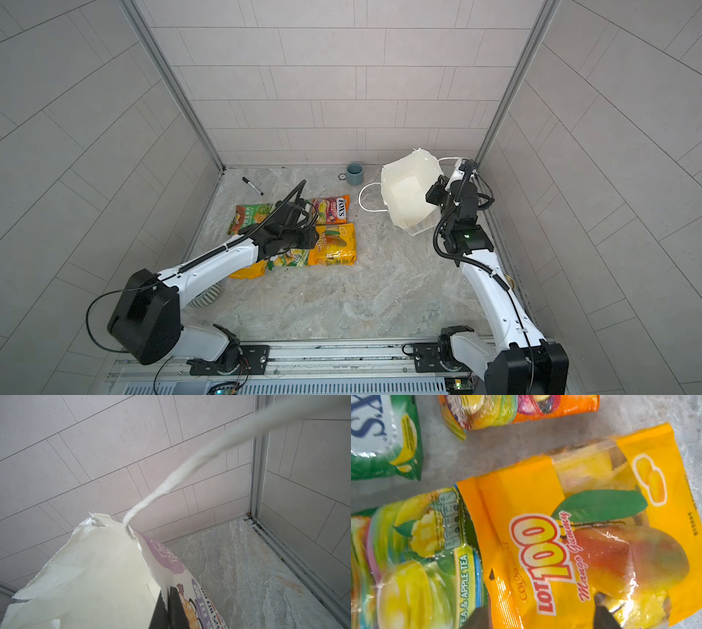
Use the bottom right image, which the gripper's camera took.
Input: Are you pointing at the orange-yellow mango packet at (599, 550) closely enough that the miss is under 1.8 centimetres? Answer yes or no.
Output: no
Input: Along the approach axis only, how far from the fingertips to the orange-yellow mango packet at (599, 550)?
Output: Approx. 48 millimetres.
